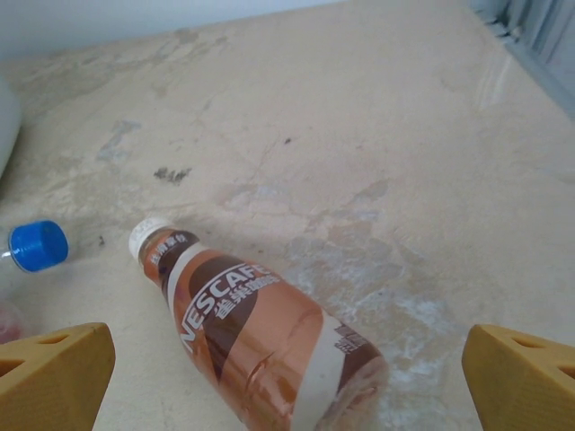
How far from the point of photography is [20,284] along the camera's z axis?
9.62 inches

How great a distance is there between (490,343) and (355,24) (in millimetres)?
406

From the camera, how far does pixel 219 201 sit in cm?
26.6

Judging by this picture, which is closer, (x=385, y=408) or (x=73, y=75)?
(x=385, y=408)

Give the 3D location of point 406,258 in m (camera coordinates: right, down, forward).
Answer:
(0.074, 0.028, 0.217)

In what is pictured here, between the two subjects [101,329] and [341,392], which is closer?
[101,329]

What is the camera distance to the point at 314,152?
28.4cm

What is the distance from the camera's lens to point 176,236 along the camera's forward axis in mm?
205

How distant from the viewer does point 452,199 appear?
239mm

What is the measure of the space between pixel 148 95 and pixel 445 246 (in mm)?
320

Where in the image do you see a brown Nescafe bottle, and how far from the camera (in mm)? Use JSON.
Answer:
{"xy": [256, 345], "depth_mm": 136}

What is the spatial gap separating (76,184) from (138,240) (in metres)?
0.130

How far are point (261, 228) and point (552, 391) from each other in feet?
0.638

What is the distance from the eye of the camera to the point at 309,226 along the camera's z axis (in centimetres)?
24.1

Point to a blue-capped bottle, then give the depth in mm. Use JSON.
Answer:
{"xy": [36, 245], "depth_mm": 213}

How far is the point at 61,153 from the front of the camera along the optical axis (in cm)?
32.9

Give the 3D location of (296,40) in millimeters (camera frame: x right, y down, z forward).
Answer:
(13, -195, 398)

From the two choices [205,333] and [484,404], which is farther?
[205,333]

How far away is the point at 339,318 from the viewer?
0.200 m
